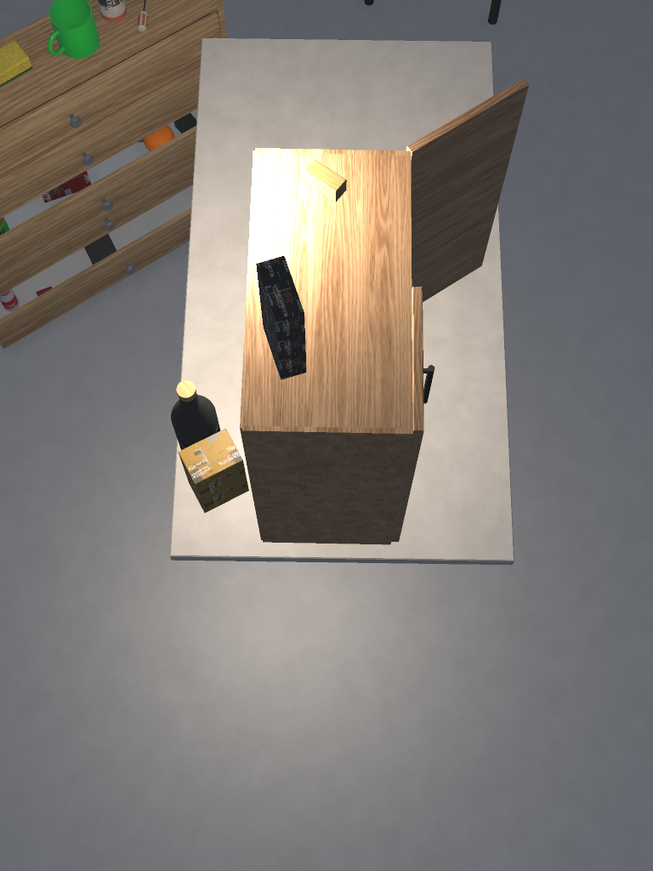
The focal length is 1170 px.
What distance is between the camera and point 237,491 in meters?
2.072

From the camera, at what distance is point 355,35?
3.525 m

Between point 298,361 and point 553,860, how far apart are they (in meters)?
1.695

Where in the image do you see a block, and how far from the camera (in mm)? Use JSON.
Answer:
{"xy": [325, 180], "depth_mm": 1648}

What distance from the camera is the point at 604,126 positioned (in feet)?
11.197

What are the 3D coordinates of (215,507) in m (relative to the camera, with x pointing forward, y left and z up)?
(2.089, 0.198, -0.128)

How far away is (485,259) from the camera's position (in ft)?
7.442

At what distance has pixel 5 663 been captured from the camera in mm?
2866

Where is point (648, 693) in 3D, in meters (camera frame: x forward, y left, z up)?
(2.843, -0.782, -0.627)

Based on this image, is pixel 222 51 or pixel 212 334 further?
pixel 222 51

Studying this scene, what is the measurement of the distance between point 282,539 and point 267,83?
0.977m

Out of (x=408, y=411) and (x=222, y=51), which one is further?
(x=222, y=51)

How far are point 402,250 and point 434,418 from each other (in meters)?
0.568

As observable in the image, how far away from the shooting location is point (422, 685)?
112.15 inches

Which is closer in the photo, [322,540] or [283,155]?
[283,155]

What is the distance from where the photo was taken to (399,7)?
3.561 m

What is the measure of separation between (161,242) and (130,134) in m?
0.421

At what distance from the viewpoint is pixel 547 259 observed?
10.692 ft
